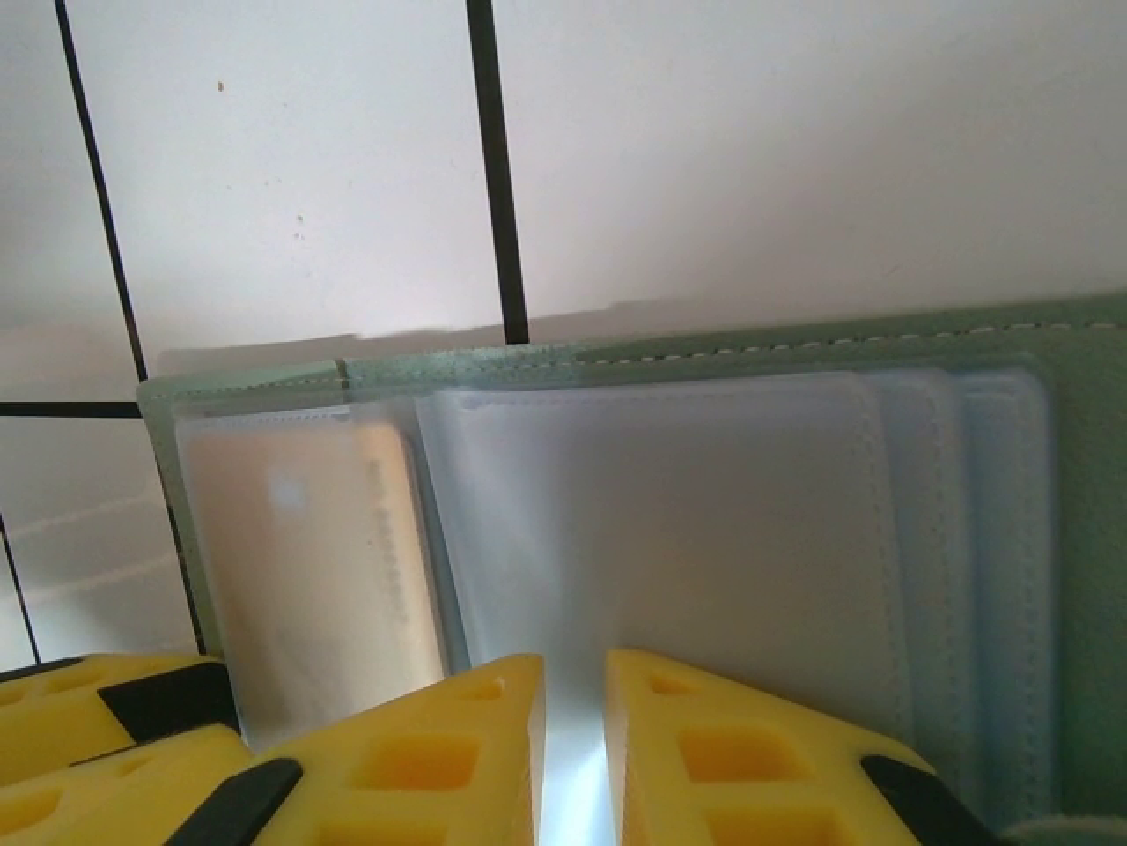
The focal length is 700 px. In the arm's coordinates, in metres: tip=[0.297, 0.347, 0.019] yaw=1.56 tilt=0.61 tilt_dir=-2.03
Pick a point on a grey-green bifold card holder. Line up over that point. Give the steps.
Grey-green bifold card holder: at (863, 519)
Going straight down, the gripper lands at: (585, 680)
Gap right in the picture ≈ 0.034 m
Gap up in the picture ≈ 0.028 m
Picture right, in the arm's axes = (cos(yaw), sin(yaw)) = (cos(1.56), sin(1.56)) = (0.011, 1.000)
Picture up, in the arm's axes = (-sin(yaw), cos(yaw)) = (-1.000, 0.011)
Move = gap right × picture right + gap up × picture up = 0.034 × (0.011, 1.000) + 0.028 × (-1.000, 0.011) = (-0.028, 0.034) m
Target = tip + move = (0.297, 0.347) + (-0.028, 0.034) = (0.269, 0.381) m
Distance to move = √((-0.028)² + 0.034²) = 0.044 m
Lined up before moving (within 0.02 m)? 0.044 ≥ 0.02, so no
